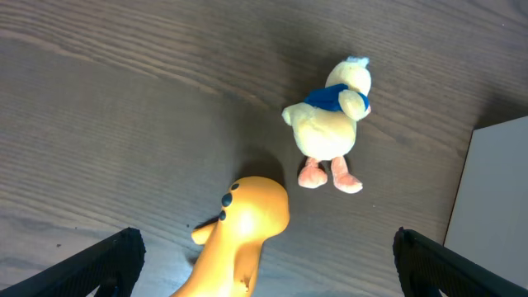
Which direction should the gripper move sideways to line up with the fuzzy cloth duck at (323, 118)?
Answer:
right
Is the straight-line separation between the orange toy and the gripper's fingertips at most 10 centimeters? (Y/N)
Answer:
N
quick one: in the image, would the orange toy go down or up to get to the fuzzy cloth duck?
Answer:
up
